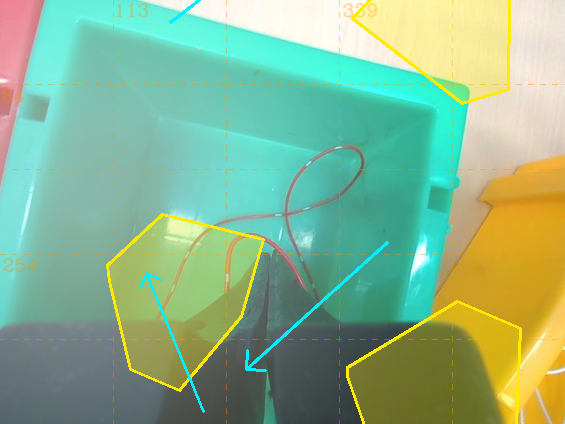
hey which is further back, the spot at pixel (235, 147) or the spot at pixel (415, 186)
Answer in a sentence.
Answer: For the spot at pixel (235, 147) versus the spot at pixel (415, 186), the deeper object is the spot at pixel (235, 147).
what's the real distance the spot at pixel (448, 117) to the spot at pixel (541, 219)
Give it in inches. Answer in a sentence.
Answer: The spot at pixel (448, 117) and the spot at pixel (541, 219) are 3 in apart.
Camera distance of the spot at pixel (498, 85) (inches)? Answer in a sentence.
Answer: The z-distance from the camera to the spot at pixel (498, 85) is 8 in.
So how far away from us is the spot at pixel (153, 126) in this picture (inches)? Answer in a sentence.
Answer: From the look of it, the spot at pixel (153, 126) is 6 in from the camera.
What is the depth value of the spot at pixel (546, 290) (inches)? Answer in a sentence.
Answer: Along the camera's viewing axis, the spot at pixel (546, 290) is 4 in out.
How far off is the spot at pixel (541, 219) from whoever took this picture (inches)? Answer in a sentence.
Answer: The distance between the lens and the spot at pixel (541, 219) is 5 in.
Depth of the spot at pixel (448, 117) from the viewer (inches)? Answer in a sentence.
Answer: In this image, the depth of the spot at pixel (448, 117) is roughly 4 in.
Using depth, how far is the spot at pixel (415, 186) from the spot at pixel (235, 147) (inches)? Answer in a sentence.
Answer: Measured point to point, the spot at pixel (415, 186) and the spot at pixel (235, 147) are 4 in apart.
